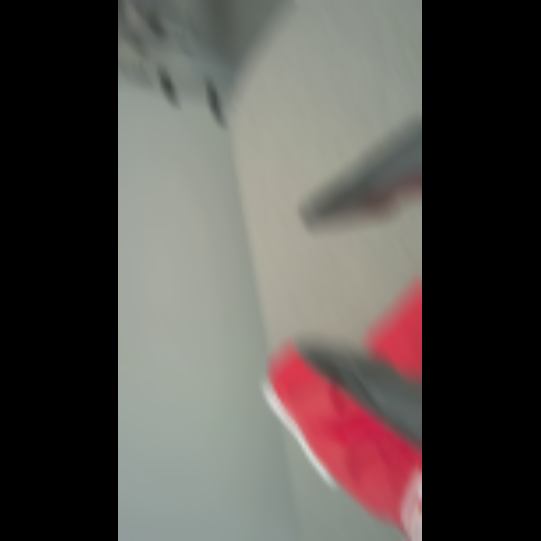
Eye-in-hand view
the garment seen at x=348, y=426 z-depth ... 20.9 centimetres
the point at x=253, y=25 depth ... 107.2 centimetres
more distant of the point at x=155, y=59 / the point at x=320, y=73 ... The point at x=155, y=59
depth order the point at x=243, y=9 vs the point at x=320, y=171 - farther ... The point at x=243, y=9
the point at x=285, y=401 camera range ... 29.3 centimetres
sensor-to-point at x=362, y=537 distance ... 29.3 centimetres
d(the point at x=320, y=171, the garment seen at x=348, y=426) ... 23.4 centimetres
